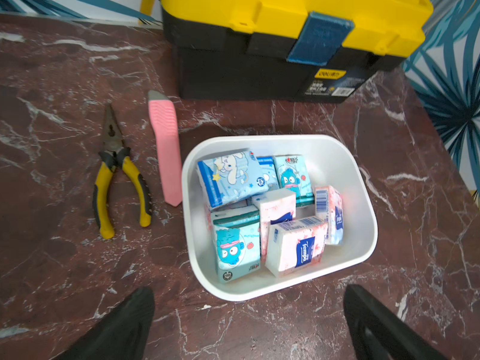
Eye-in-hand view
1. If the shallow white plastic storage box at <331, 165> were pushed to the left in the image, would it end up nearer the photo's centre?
yes
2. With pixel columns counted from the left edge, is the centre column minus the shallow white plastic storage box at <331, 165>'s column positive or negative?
negative
